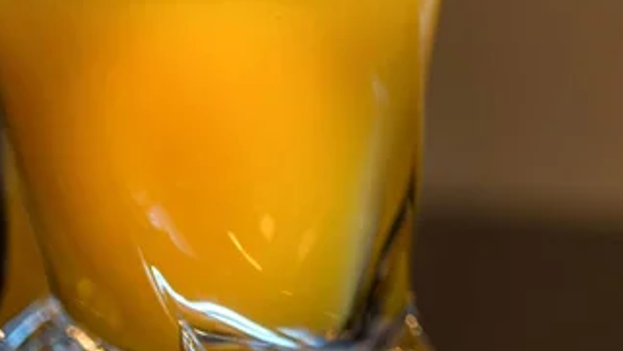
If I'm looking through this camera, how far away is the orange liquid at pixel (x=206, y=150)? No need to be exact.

Approximately 35 centimetres.

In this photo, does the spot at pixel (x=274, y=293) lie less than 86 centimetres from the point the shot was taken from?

Yes.

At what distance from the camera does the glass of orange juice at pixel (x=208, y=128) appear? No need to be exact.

Approximately 35 centimetres.

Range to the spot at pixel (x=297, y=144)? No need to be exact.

Approximately 36 centimetres.

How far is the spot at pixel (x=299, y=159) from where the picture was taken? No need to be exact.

Approximately 36 centimetres.

